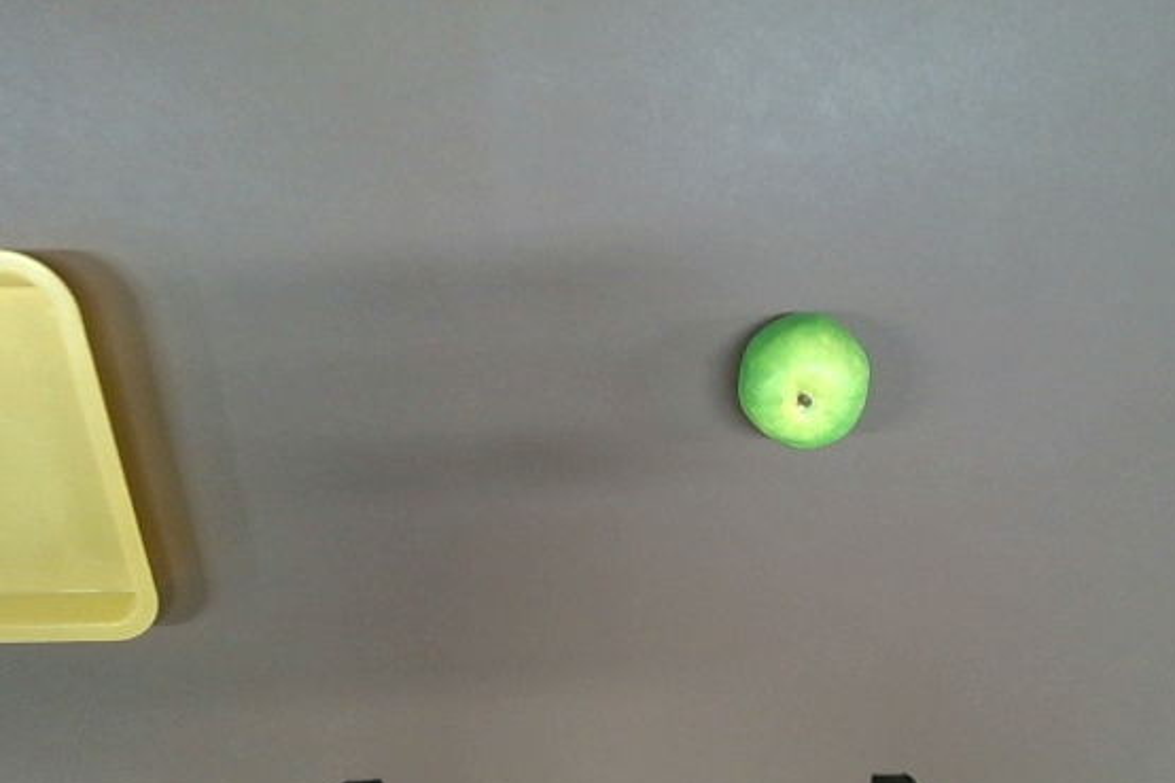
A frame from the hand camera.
Q: Do you know how wide the apple is, in inches? Leave out the unit.
A: 3.0
